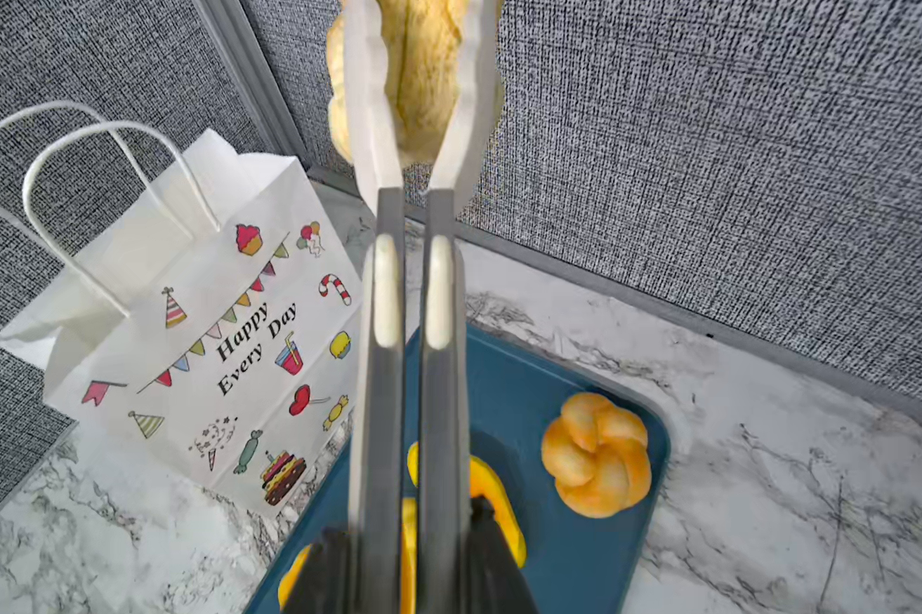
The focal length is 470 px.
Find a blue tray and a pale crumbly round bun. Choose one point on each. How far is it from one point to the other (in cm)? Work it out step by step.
Blue tray: at (582, 551), depth ≈ 39.8 cm
Pale crumbly round bun: at (596, 461), depth ≈ 40.5 cm
Gap in the image plane ≈ 7.1 cm
Depth gap = 40.5 − 39.8 = 0.7 cm
Distance = √(gap in the image plane² + depth gap²) = √(7.1² + 0.7²) = 7.1 cm
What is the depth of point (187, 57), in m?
0.608
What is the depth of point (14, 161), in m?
0.502
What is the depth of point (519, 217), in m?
0.562
